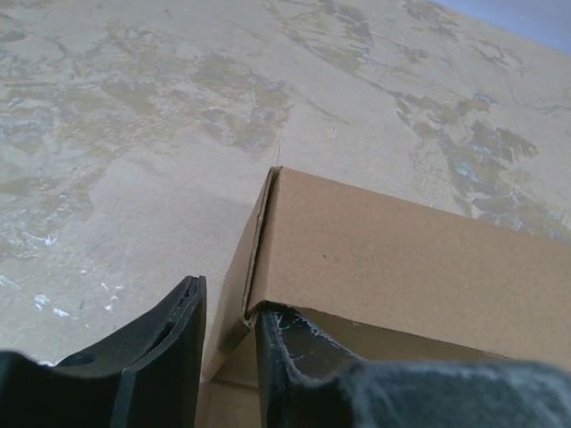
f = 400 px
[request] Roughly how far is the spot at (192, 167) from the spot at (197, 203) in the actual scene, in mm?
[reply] Approximately 26 mm.
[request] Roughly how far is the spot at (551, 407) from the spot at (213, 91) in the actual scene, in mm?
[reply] Approximately 265 mm.
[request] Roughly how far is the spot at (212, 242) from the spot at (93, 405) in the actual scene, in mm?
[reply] Approximately 166 mm.
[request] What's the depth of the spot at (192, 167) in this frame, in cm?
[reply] Approximately 23.0 cm.
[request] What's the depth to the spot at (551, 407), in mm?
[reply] Approximately 33 mm.
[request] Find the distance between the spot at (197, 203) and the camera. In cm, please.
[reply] Approximately 21.9 cm.
